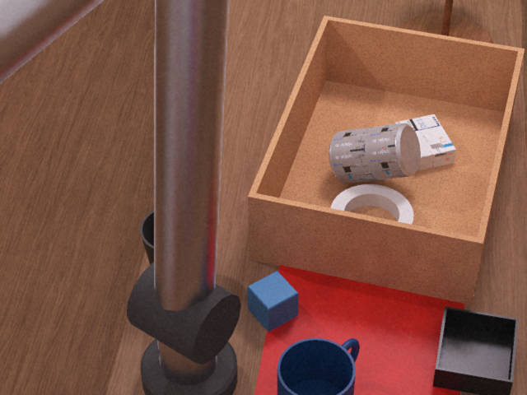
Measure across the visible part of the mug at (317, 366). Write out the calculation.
Physical size: about 8.9 cm
Opposite edges: (277, 366), (355, 366)
Size in pixels = 355 - 277 = 78 px
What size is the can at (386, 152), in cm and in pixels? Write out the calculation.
Physical size: about 12.7 cm
Opposite edges: (330, 159), (420, 148)
Size in pixels = sqrt((420 - 330)^2 + (159 - 148)^2) = 91 px
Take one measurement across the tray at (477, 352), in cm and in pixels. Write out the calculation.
Physical size: about 9.6 cm
Opposite edges: (438, 346), (514, 358)
Size in pixels = sqrt((514 - 438)^2 + (358 - 346)^2) = 77 px
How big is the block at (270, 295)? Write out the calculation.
Physical size: about 6.3 cm
Opposite edges: (261, 279), (285, 322)
Size in pixels = sqrt((285 - 261)^2 + (322 - 279)^2) = 49 px
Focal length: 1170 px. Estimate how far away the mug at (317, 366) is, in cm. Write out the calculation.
Depth = focal length * physical size / size in pixels = 1170 * 8.9 / 78 = 133.5 cm
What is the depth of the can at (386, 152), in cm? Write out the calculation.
Depth = focal length * physical size / size in pixels = 1170 * 12.7 / 91 = 163.3 cm
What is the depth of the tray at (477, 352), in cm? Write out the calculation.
Depth = focal length * physical size / size in pixels = 1170 * 9.6 / 77 = 145.9 cm
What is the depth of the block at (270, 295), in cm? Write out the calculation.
Depth = focal length * physical size / size in pixels = 1170 * 6.3 / 49 = 150.4 cm
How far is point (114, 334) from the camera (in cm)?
233.6
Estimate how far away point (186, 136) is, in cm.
114.1
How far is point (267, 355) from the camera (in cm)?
145.9
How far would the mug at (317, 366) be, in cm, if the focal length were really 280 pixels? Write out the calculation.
Depth = focal length * physical size / size in pixels = 280 * 8.9 / 78 = 31.9 cm
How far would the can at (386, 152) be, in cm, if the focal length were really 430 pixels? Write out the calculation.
Depth = focal length * physical size / size in pixels = 430 * 12.7 / 91 = 60.0 cm
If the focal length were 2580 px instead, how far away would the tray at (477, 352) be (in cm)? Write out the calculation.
Depth = focal length * physical size / size in pixels = 2580 * 9.6 / 77 = 321.7 cm
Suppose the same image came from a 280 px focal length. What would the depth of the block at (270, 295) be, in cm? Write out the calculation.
Depth = focal length * physical size / size in pixels = 280 * 6.3 / 49 = 36.0 cm
